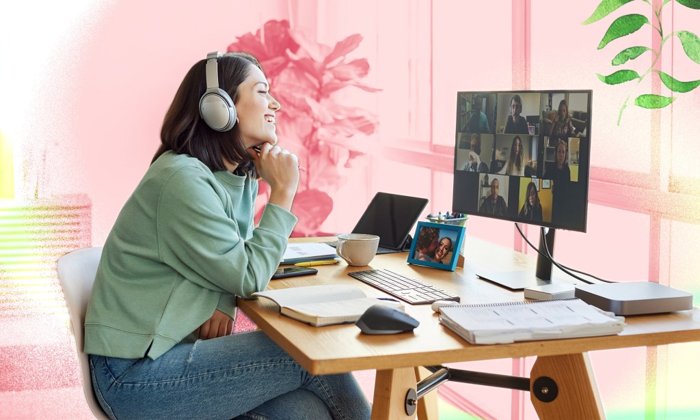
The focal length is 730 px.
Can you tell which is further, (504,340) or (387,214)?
(387,214)

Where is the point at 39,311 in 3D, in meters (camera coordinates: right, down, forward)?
(-1.32, 0.43, 3.09)

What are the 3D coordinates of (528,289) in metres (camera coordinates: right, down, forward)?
(0.37, 0.16, 1.50)

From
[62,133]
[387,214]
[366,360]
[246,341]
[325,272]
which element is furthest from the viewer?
[62,133]

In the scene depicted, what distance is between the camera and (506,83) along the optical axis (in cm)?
251

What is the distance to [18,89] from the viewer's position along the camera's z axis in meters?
3.08

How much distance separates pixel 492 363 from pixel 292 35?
155cm

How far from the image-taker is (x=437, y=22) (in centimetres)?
305

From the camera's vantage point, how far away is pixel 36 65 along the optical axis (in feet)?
10.2

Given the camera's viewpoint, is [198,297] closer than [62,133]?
Yes

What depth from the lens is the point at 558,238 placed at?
7.29ft

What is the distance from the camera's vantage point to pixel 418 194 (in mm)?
3318

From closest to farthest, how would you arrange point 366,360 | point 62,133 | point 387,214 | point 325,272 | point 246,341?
point 366,360
point 246,341
point 325,272
point 387,214
point 62,133

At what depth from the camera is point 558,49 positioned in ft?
7.27

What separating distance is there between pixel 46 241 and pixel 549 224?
2.29 m

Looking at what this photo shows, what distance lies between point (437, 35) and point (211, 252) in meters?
1.92

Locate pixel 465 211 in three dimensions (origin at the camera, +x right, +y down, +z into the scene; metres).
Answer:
(0.29, 0.00, 1.84)

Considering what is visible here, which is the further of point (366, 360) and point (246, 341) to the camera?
point (246, 341)

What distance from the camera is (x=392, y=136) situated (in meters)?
3.48

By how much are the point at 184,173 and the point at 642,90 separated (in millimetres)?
1227

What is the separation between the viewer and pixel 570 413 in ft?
4.81

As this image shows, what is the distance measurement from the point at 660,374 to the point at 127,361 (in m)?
1.36

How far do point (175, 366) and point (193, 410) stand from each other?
0.30ft
